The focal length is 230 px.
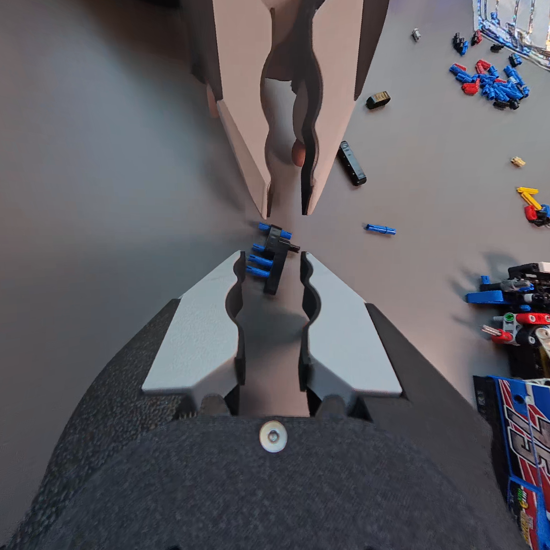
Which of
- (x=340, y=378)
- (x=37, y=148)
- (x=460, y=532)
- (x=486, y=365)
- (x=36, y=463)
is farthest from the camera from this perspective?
(x=486, y=365)

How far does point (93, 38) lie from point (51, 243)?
15.2cm

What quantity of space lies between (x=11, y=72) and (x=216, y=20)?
15.1cm

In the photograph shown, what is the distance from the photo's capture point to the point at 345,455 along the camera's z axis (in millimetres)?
47

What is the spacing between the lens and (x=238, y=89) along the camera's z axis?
10.8cm

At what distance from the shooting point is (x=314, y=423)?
52 millimetres

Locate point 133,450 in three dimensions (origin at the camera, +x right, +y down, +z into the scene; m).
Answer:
(-0.029, 0.036, 0.047)

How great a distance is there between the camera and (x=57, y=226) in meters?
0.135

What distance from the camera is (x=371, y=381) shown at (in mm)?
64

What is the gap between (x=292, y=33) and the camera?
0.424ft

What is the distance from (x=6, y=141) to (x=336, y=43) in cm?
19.3

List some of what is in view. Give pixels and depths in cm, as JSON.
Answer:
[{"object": "black beam", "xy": [275, 267], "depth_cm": 15.3}]

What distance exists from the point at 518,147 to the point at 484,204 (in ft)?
0.324

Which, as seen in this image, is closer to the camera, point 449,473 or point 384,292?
point 449,473

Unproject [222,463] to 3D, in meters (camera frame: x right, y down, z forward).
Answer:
(-0.010, 0.037, 0.045)

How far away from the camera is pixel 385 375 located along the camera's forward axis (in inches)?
2.60

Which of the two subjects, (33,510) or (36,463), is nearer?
(33,510)

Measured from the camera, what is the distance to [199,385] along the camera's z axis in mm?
63
